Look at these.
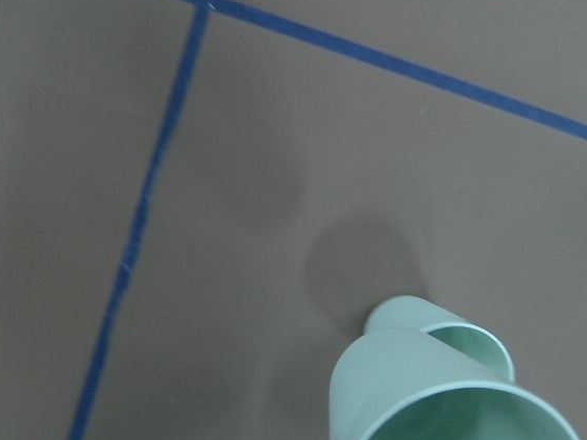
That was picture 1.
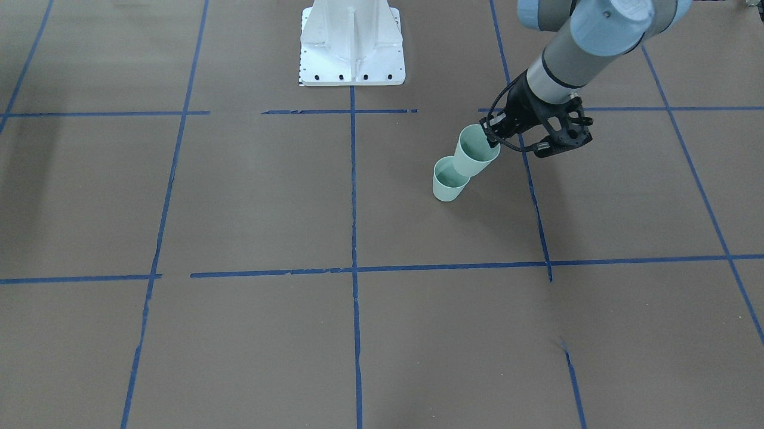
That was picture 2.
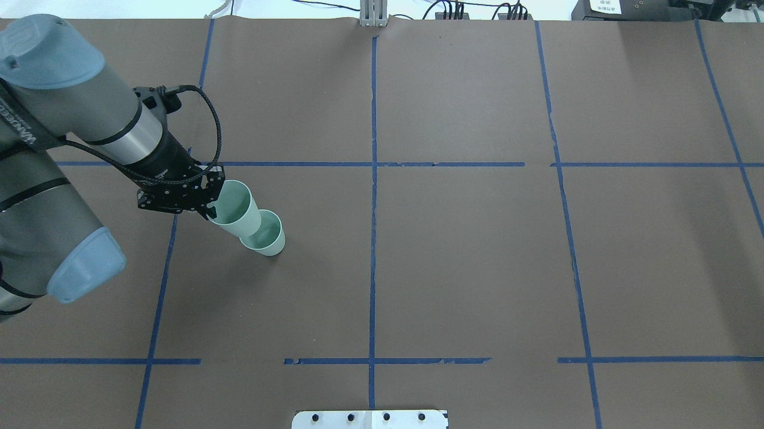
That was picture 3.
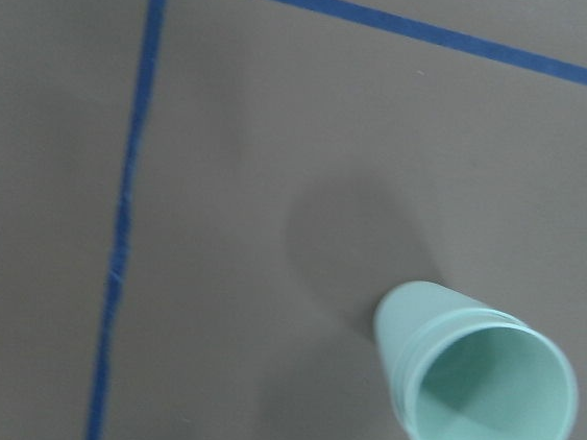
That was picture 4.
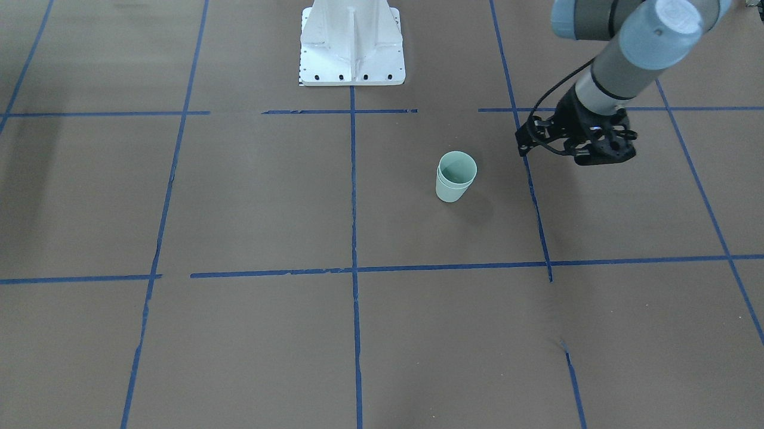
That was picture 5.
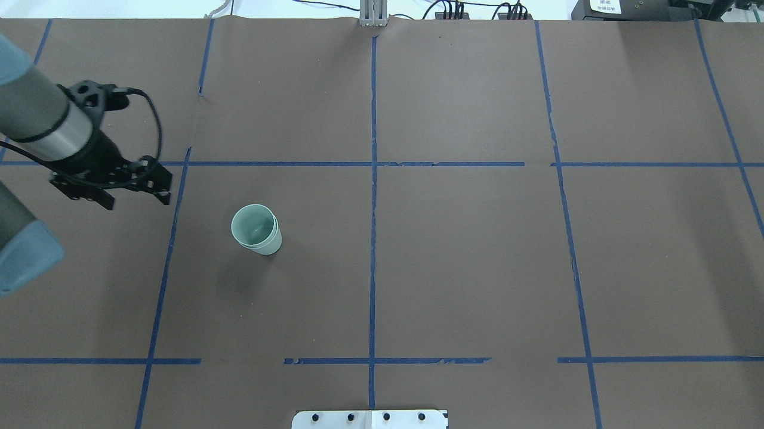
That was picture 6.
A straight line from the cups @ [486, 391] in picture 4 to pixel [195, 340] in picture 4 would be 17.4 cm long.
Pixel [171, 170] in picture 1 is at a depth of 31.9 cm.
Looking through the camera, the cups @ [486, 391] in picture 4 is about 26.7 cm away.
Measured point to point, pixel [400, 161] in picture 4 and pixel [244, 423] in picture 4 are 19.6 cm apart.
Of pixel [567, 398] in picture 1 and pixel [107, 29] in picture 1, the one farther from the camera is pixel [567, 398] in picture 1.
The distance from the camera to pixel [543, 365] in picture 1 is 36.2 cm.
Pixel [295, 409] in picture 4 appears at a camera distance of 31.6 cm.
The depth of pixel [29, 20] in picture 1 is 30.1 cm.
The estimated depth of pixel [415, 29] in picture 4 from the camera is 28.3 cm.
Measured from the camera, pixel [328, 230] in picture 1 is 33.4 cm away.
